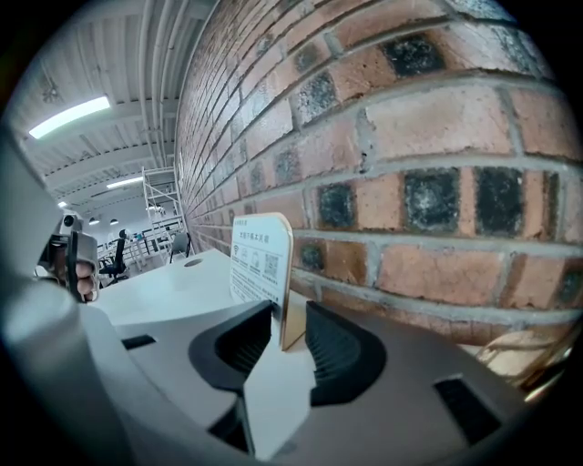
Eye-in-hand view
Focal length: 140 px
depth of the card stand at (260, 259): 0.122m
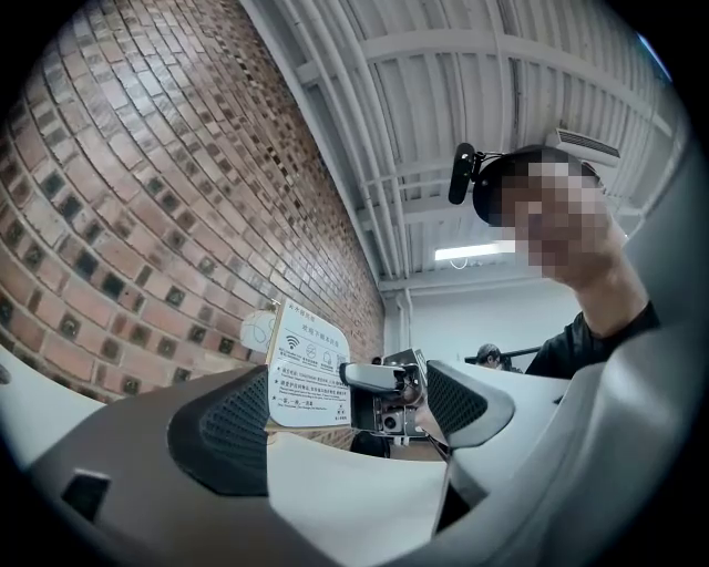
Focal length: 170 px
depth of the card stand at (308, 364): 0.146m
